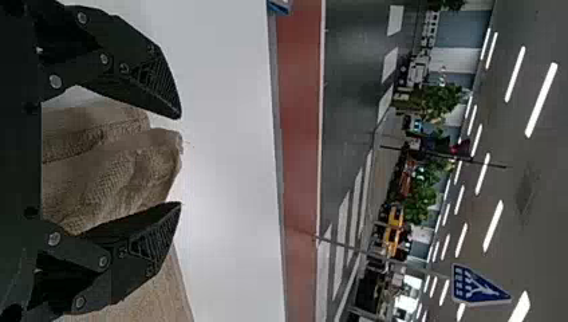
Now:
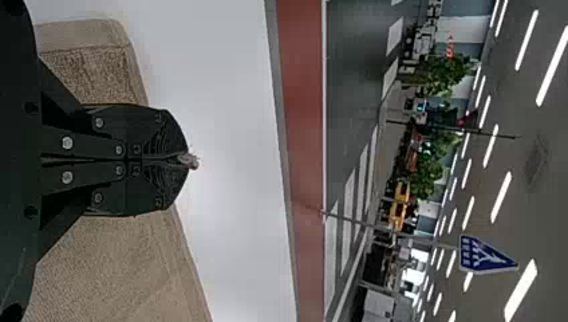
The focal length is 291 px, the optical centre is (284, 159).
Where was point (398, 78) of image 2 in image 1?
[393, 105]
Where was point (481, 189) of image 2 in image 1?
[474, 217]
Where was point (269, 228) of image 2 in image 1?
[264, 267]
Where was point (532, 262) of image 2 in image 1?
[525, 295]
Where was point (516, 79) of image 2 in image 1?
[506, 110]
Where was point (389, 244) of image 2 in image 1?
[382, 270]
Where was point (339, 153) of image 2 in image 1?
[334, 177]
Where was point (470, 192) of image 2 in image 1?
[463, 219]
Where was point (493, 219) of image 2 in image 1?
[486, 248]
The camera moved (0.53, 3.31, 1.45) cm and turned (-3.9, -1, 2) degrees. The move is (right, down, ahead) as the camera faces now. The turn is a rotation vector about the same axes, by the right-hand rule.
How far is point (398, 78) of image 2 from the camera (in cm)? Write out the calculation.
Same point in image 1: (393, 105)
Lens distortion: small
Without the rotation = (393, 105) rotated by (3.9, 1, -2) degrees = (398, 80)
Parallax in y = 80 − 78 = 2 px, too small to triangulate
Depth ≈ 781.8 cm
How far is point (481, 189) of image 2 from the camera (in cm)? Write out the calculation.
Same point in image 1: (474, 217)
Lens distortion: small
Without the rotation = (474, 217) rotated by (3.9, 1, -2) degrees = (481, 190)
Parallax in y = 190 − 189 = 1 px, too small to triangulate
Depth ≈ 796.0 cm
